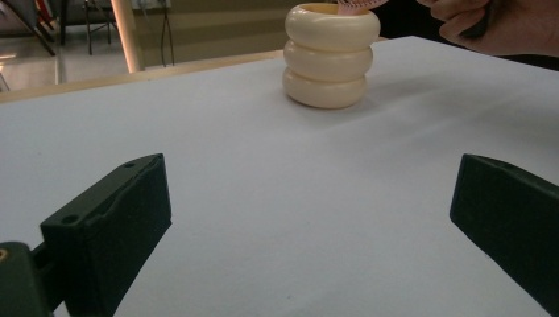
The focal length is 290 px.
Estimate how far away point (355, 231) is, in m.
0.190
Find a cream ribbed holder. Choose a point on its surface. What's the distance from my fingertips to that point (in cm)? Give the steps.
Where the fingertips would meet: pixel (305, 163), depth ≈ 11.2 cm
Cream ribbed holder: pixel (327, 49), depth ≈ 29.3 cm
Ahead = object depth − fingertip depth = 29.3 − 11.2 = 18.1 cm
Right of the fingertips ≈ 3.9 cm
Down from the fingertips ≈ -11.4 cm
Distance = √(ahead² + right² + down²) = √(18.1² + 3.9² + (-11.4)²) = 21.7 cm
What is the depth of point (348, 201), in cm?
21.3
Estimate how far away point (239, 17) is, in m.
1.430
